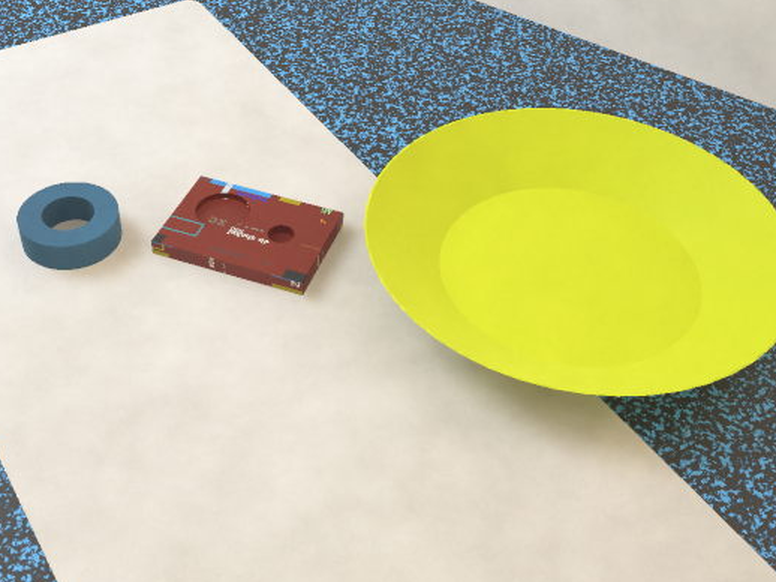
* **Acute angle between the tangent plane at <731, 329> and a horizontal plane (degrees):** 34
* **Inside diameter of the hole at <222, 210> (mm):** 34
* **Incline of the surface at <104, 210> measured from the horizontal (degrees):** 0
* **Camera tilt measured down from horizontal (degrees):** 44
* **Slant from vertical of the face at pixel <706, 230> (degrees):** 57
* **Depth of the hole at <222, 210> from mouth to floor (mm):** 4
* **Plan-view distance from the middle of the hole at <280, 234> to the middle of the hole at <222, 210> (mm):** 43
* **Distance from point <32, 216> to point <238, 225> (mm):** 125
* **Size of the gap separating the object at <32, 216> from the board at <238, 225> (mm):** 23
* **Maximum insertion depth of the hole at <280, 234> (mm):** 6
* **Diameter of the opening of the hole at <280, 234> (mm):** 17
